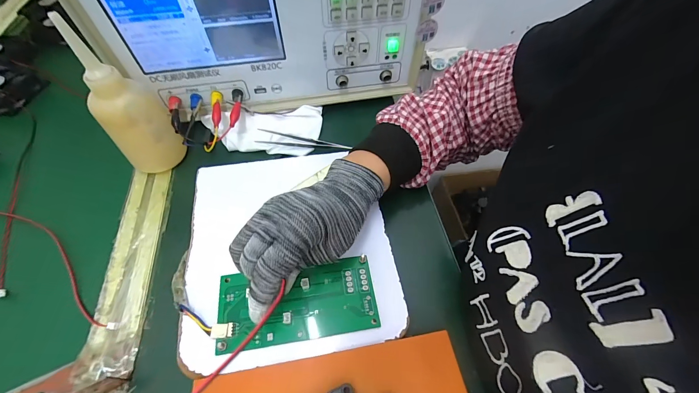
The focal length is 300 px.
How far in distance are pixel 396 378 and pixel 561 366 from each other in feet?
0.37

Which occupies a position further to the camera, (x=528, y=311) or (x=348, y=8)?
(x=348, y=8)

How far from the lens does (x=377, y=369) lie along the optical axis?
234 mm

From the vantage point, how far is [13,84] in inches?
16.84

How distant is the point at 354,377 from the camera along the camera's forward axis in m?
0.23

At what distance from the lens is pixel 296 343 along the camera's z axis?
24.5 cm

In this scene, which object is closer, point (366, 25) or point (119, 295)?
point (119, 295)

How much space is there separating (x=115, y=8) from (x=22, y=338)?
17.57 inches

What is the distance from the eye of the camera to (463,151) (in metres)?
0.35

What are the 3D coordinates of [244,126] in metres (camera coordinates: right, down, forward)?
(-0.132, -0.088, 0.373)

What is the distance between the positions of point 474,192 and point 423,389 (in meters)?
0.88

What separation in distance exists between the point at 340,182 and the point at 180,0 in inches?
9.25

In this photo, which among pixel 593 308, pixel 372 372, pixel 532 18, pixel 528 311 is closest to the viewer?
pixel 593 308

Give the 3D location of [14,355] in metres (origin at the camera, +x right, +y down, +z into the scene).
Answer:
(-0.439, 0.208, 0.389)

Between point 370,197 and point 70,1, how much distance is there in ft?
1.05

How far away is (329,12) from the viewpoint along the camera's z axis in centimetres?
31.7

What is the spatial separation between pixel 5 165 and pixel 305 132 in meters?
0.39

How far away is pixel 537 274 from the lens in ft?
0.64

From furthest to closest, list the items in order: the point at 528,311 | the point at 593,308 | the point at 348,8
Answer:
the point at 348,8
the point at 528,311
the point at 593,308

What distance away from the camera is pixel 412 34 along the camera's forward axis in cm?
35.7

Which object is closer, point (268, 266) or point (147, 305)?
point (268, 266)

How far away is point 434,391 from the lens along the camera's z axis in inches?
8.92

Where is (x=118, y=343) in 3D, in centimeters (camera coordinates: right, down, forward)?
(-20.0, 12.7, 25.7)
